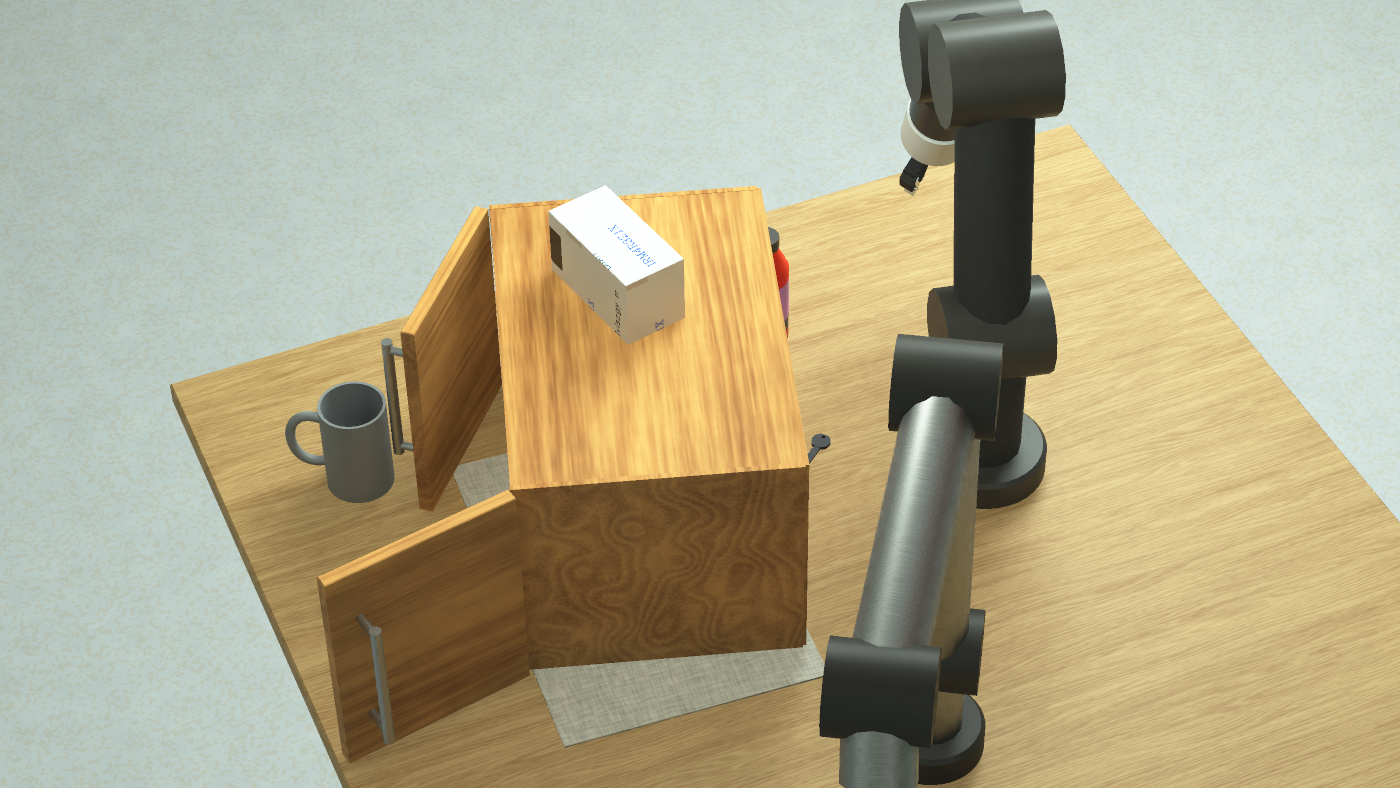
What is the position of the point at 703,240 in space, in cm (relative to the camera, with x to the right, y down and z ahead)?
(0.3, -14.8, 294.5)

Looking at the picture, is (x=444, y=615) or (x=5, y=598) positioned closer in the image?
(x=444, y=615)

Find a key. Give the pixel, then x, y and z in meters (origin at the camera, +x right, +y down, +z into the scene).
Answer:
(818, 445), at (0.120, 0.052, 3.081)

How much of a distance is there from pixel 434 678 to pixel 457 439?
0.338 meters

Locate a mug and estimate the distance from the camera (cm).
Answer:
[350,441], 297.6 cm

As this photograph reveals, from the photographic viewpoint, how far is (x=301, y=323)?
4449 millimetres

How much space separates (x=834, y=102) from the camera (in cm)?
480.7

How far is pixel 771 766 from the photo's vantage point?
278.6 centimetres

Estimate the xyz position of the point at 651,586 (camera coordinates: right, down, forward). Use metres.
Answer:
(-0.045, 0.177, 2.808)

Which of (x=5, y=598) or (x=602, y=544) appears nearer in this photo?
(x=602, y=544)

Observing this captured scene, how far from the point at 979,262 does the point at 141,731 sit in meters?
1.531

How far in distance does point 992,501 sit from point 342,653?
0.692 meters

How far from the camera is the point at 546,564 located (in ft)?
9.102

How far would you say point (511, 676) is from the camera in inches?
112.07

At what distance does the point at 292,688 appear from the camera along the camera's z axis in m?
3.943

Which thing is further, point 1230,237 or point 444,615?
point 1230,237

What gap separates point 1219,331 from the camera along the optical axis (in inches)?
126.02

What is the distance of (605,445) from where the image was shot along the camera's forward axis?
2.744 m

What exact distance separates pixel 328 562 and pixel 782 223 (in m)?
0.675
